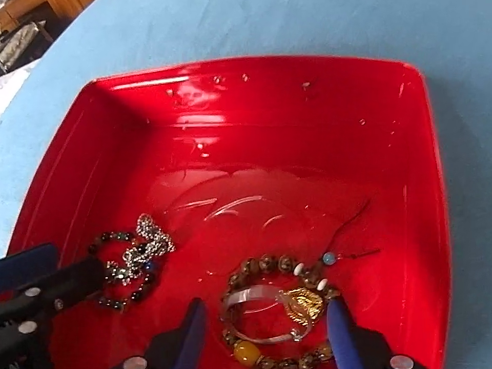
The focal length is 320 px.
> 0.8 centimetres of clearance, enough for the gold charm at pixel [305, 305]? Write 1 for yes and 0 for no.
0
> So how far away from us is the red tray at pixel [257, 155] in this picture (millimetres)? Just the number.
226
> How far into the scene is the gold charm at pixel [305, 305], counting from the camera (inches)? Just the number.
6.9
